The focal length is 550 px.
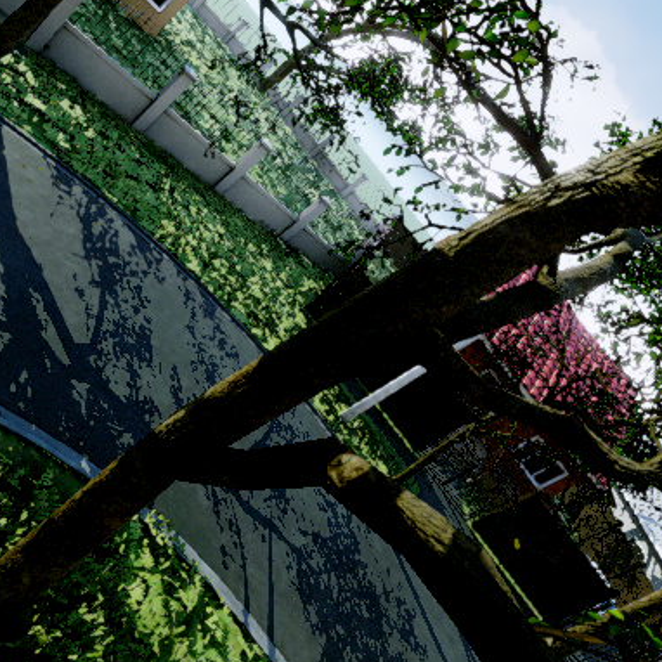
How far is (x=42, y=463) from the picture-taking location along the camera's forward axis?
726 cm

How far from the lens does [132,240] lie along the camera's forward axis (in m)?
12.4

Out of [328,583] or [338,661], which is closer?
[338,661]

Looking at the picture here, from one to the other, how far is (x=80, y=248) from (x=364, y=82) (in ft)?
30.6

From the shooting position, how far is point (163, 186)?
15.4 meters

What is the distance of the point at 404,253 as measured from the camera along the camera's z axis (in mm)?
40978

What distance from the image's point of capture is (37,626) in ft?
19.6

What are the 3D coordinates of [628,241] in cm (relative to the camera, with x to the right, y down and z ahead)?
(294, -94, 596)

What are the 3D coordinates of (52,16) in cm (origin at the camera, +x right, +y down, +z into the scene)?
(-733, -831, 1297)

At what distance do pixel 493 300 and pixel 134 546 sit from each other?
238 inches

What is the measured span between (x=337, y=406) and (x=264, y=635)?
8087mm

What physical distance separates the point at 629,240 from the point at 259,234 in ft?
50.1

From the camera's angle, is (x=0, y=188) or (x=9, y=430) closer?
(x=9, y=430)

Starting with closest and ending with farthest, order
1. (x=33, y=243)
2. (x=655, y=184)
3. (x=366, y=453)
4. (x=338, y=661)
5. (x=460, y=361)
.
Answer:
(x=655, y=184) < (x=460, y=361) < (x=33, y=243) < (x=338, y=661) < (x=366, y=453)

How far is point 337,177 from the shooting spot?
4030 centimetres

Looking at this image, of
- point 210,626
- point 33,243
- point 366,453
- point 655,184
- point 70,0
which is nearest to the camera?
point 655,184

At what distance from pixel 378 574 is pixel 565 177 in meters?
12.1

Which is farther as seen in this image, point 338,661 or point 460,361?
point 338,661

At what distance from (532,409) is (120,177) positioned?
1269 centimetres

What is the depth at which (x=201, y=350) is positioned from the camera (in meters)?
12.3

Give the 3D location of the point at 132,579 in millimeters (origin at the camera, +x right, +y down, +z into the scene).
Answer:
(-2612, 3185, 7333)

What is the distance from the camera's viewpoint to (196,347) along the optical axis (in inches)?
478

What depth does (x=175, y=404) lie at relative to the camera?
34.1ft
